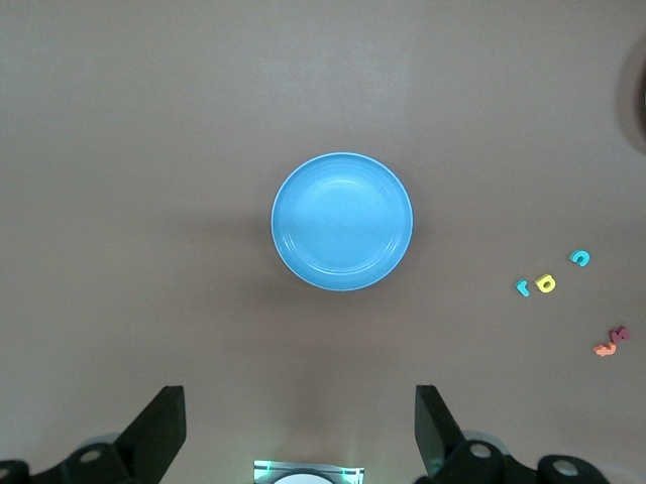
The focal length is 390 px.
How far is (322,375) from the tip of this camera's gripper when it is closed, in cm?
49.5

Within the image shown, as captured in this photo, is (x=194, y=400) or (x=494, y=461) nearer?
(x=494, y=461)

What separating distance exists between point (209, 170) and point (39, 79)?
25.0cm

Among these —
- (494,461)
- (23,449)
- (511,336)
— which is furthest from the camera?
(23,449)

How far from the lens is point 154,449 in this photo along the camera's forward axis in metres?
0.12

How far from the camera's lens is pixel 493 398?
65.0 centimetres

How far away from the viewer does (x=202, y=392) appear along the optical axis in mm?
645

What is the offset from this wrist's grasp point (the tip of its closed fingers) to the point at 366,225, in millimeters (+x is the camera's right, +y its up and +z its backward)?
(69, 93, -402)

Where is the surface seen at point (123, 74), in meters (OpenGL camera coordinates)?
(-0.270, 0.230, -0.517)

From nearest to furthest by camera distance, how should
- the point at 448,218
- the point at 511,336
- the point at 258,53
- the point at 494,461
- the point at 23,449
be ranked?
the point at 494,461 < the point at 258,53 < the point at 448,218 < the point at 511,336 < the point at 23,449

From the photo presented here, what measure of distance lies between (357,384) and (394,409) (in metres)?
0.08

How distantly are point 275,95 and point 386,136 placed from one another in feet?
0.53

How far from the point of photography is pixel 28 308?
0.60 meters

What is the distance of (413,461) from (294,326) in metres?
0.33

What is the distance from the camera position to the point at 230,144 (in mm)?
542

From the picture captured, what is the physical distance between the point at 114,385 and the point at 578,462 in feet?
2.31

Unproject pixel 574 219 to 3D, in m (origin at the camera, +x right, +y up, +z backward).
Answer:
(0.367, 0.040, -0.572)

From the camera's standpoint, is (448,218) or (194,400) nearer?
(448,218)

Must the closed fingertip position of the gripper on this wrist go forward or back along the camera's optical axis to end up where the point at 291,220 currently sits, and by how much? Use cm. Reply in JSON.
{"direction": "forward", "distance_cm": 39.6}

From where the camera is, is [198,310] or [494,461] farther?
[198,310]

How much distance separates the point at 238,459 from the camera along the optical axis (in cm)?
68.1

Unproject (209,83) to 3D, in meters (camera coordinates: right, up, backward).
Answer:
(-0.156, 0.219, -0.521)

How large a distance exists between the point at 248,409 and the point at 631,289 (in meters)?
0.64

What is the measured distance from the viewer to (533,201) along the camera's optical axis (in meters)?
0.56

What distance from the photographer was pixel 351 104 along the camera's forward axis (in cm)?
52.9

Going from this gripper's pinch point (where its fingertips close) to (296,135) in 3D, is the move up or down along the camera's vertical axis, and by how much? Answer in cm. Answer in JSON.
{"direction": "up", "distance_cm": 21.5}

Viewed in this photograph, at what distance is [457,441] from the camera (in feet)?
0.37
